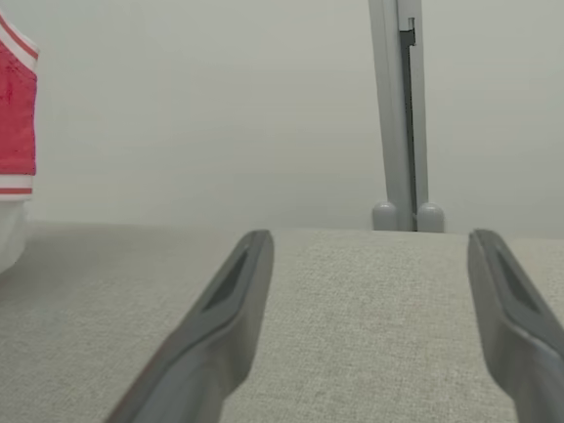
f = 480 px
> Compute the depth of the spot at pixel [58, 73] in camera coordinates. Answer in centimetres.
84.8 cm
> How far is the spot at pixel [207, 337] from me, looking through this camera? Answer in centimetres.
8.0 cm
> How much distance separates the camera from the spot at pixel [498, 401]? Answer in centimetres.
20.3 cm
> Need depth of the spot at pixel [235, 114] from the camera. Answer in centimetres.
75.4 cm
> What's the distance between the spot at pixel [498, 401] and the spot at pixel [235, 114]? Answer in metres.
0.620 m
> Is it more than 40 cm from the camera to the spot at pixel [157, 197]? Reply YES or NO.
YES
